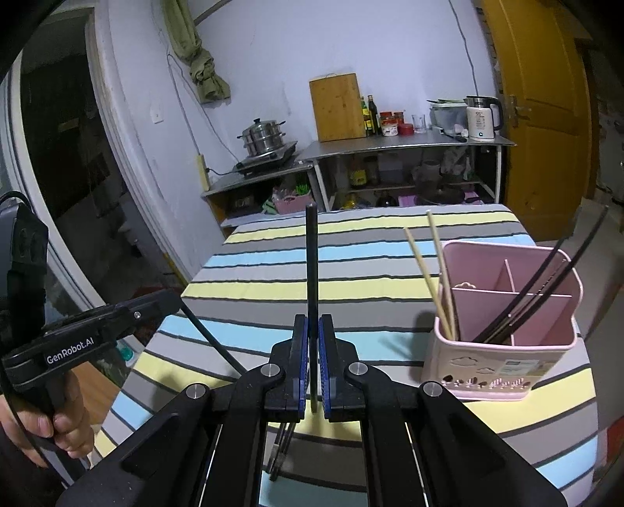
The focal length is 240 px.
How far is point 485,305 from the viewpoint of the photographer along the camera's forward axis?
0.17 meters

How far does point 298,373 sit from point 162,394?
365 mm

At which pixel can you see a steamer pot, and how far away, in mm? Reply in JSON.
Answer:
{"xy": [263, 136], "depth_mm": 1250}

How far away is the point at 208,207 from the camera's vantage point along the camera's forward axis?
1441mm

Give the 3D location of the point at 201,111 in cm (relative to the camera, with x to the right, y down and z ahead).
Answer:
(-74.7, -103.4, 129.8)

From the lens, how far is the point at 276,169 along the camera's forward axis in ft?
4.04

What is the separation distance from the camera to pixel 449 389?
201 mm

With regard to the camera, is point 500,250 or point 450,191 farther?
point 450,191

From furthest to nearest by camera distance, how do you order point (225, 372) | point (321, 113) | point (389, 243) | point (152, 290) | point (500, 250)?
1. point (152, 290)
2. point (321, 113)
3. point (389, 243)
4. point (225, 372)
5. point (500, 250)

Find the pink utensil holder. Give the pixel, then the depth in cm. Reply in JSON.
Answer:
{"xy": [503, 351], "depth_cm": 13.2}

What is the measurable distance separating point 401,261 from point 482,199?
4.045 ft

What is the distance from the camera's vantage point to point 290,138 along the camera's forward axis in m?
1.52

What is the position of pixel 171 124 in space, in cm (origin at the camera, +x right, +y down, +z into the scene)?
(-82.2, -81.4, 108.1)

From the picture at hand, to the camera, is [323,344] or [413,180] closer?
[323,344]

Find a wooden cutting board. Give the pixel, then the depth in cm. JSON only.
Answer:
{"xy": [337, 107], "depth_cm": 127.8}

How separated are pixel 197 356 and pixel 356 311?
0.880ft

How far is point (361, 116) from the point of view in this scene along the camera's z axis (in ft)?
4.13

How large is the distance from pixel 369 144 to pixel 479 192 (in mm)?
794

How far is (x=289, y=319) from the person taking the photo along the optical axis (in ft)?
1.21

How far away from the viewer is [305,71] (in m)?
1.20
